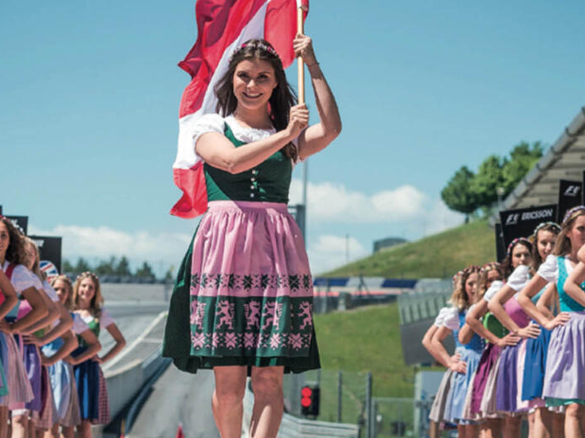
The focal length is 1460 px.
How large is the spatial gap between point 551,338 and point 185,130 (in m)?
5.65

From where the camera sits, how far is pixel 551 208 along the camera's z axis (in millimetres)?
20202

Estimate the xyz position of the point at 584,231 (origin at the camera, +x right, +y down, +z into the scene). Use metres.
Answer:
(2.38, 0.10, 11.94)

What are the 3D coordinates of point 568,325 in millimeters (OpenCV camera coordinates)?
(2291, 885, 12162)

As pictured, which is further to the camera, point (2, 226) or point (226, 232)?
point (2, 226)

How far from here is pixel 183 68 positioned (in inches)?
322

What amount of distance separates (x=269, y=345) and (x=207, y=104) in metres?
1.69

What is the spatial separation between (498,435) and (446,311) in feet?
4.89

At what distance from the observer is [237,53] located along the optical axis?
7153mm

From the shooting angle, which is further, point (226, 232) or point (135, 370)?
point (135, 370)

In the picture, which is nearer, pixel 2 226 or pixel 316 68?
pixel 316 68

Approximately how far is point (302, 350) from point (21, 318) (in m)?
6.56

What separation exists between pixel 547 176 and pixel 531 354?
1051 inches

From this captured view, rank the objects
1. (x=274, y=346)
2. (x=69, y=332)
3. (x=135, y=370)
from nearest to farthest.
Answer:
(x=274, y=346) → (x=69, y=332) → (x=135, y=370)

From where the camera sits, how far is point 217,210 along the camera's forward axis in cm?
687

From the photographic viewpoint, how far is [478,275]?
48.6ft

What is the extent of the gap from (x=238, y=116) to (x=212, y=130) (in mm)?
193

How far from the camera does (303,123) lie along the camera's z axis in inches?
262

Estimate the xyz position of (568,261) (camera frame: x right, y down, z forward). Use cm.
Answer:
(227, 35, 1204)

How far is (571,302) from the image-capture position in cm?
1219

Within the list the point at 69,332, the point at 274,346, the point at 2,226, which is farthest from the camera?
the point at 69,332

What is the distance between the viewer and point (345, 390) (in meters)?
57.9

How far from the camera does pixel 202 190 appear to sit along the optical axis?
774 cm
